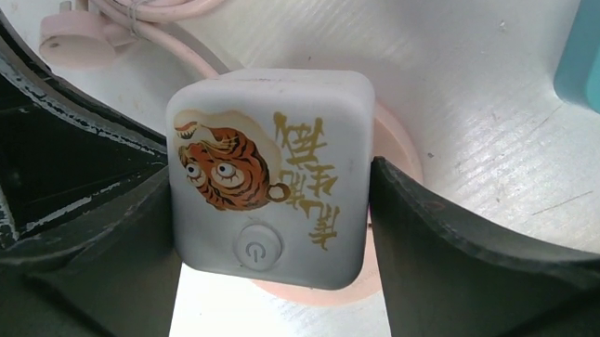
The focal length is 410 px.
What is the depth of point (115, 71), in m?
0.229
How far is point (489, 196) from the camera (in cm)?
18.0
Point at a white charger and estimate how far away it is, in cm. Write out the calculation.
Position in the image: (270, 126)
Edge pixels: (169, 173), (368, 181)
Apparent span = sqrt((368 - 169)^2 + (181 - 173)^2) = 199 px
Real span ≈ 5.7 cm
Depth = focal length * real span / apparent span = 410 * 5.7 / 199 = 11.7 cm
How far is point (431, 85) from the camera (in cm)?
17.9
